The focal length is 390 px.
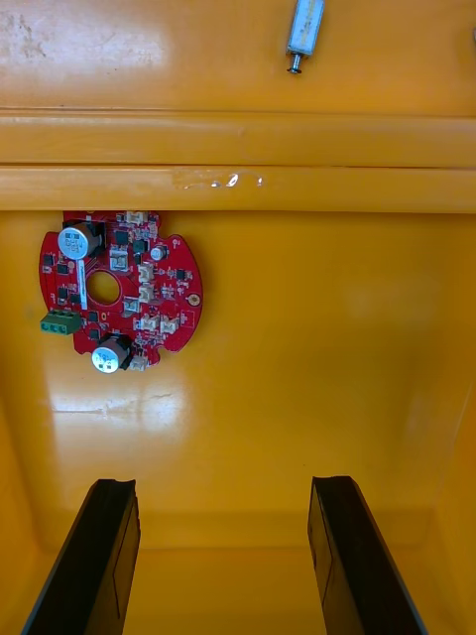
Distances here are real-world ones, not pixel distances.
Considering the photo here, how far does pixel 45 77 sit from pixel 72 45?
0.77 inches

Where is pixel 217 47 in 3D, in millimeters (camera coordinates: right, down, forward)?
(-5, -116, 172)

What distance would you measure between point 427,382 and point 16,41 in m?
0.285

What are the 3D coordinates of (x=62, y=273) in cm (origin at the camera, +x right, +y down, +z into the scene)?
(-8.8, -1.8, 20.8)

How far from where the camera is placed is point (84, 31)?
0.556ft

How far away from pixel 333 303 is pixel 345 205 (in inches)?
3.67

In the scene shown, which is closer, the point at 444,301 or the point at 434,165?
the point at 434,165

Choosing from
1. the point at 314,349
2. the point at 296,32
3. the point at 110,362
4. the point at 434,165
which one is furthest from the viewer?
the point at 314,349

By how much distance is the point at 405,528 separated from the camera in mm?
299

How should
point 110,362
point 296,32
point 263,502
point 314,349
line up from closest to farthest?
1. point 296,32
2. point 110,362
3. point 314,349
4. point 263,502

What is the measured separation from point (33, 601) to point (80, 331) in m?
0.212

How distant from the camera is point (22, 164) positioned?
0.132m

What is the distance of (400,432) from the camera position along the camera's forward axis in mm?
261

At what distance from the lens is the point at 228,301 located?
0.725ft

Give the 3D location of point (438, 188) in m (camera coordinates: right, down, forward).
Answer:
(0.073, -0.042, 0.135)

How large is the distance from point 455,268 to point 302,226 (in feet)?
0.296

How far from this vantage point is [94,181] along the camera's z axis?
133 mm

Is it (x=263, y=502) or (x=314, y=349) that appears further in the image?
(x=263, y=502)

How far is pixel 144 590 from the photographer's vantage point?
0.283 m

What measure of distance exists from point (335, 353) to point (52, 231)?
17.4 centimetres

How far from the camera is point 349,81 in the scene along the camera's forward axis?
178 millimetres

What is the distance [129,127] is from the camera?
127 millimetres

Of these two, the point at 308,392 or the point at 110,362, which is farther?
the point at 308,392
